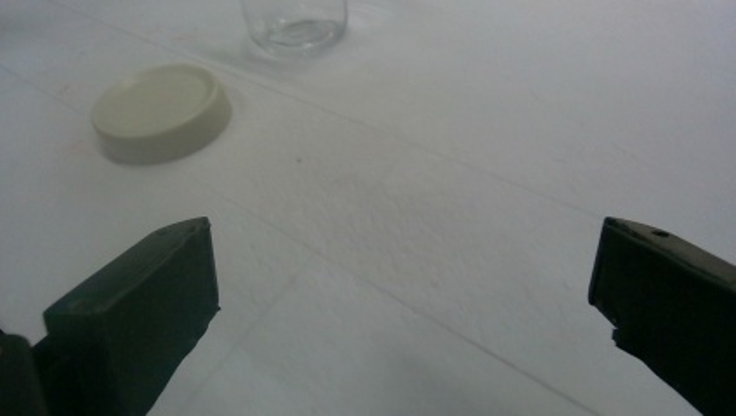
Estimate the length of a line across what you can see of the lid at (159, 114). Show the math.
Actual size ≈ 8.0 cm
Opposite edges: (101, 138), (224, 89)
Size in the image = √((224 − 101)² + (138 − 89)²) = 132 px
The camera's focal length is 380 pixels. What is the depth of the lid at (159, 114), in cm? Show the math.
Distance = focal length × actual size / size in the image = 380 × 8.0 / 132 = 23.0 cm
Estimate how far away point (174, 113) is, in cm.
23.6
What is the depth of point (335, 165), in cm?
22.4
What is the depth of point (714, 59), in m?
0.270
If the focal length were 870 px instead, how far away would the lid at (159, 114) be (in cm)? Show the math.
Distance = focal length × actual size / size in the image = 870 × 8.0 / 132 = 52.7 cm
